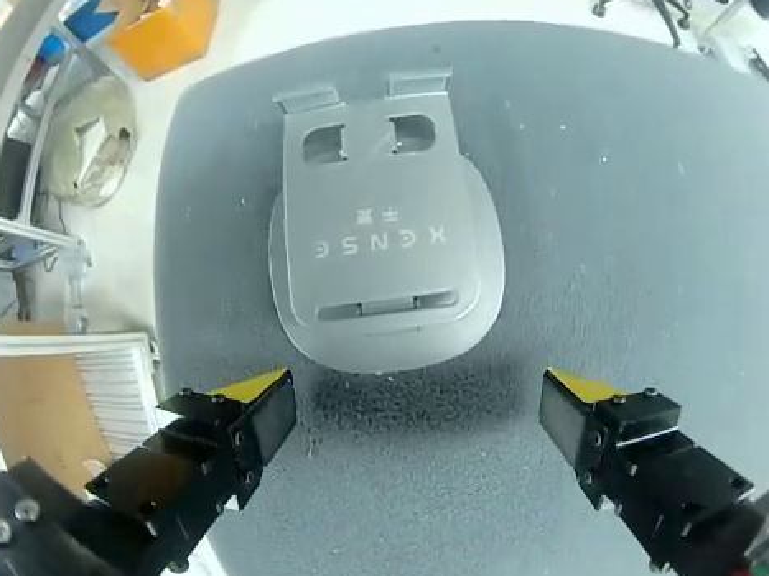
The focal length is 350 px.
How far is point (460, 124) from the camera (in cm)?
13.5
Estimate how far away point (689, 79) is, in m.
0.146
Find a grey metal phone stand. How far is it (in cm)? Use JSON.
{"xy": [384, 236], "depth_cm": 10.6}
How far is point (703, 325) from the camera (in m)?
0.124
